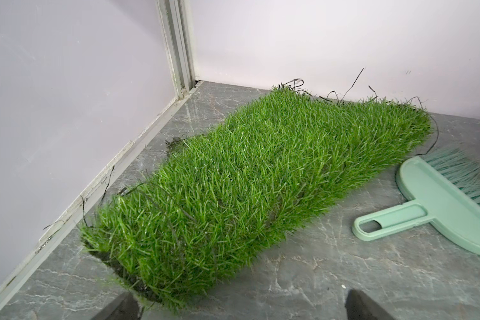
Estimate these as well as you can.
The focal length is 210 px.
- What is the Euclidean distance from the gripper fingertips to the green brush near (454, 200)? Roughly is fine.
- Approx. 0.25 m.
